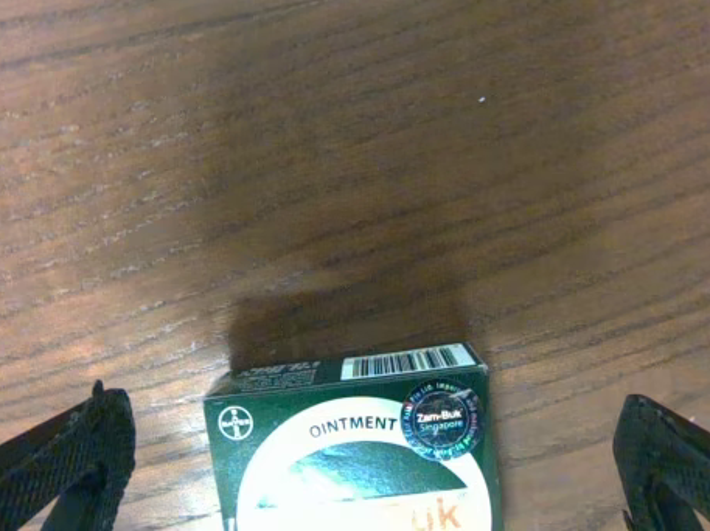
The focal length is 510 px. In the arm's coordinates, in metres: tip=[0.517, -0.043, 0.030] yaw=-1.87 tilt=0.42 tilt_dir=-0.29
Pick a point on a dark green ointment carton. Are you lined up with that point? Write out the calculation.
Dark green ointment carton: pixel (351, 437)
Going straight down, the gripper lands at: (372, 412)
Error right in the image ≈ -0.005 m
Error up in the image ≈ -0.005 m
Image right, in the arm's axes = (cos(yaw), sin(yaw)) = (cos(-1.87), sin(-1.87)) = (-0.295, -0.956)
Image up, in the arm's axes = (-sin(yaw), cos(yaw)) = (0.956, -0.295)
Move = error right · image right + error up · image up = -0.005 · (-0.295, -0.956) + (-0.005) · (0.956, -0.295) = (-0.003, 0.006) m
Target = tip + move = (0.517, -0.043) + (-0.003, 0.006) = (0.514, -0.037) m
Distance to move = √((-0.003)² + 0.006²) = 0.007 m
Lined up (within 0.02 m)? 0.007 < 0.02, so yes
